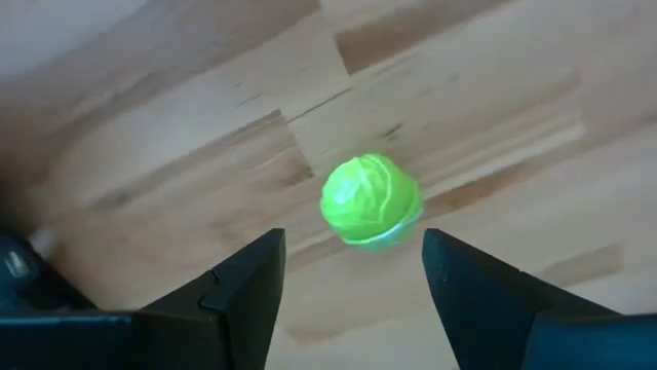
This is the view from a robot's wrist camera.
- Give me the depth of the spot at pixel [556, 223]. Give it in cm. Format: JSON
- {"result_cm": 22.2}
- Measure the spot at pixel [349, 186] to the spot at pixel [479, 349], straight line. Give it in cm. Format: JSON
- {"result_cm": 9.7}
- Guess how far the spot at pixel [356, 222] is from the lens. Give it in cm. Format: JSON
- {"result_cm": 16.3}
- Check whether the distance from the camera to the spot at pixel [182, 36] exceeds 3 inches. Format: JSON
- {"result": true}
